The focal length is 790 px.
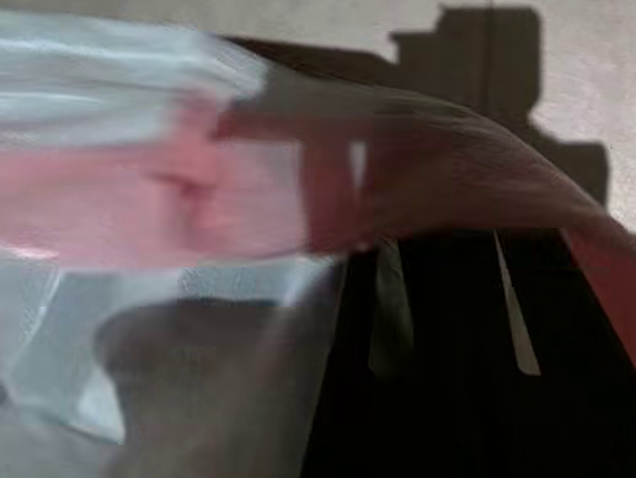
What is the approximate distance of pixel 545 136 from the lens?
0.353 meters

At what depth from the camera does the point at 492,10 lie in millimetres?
351

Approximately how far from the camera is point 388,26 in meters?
0.363

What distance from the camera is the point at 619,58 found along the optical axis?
1.119 ft

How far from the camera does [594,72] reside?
34.4cm

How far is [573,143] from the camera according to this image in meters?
0.349

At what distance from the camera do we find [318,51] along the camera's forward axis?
14.63 inches

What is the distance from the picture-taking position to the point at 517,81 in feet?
1.156

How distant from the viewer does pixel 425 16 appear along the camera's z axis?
0.359m
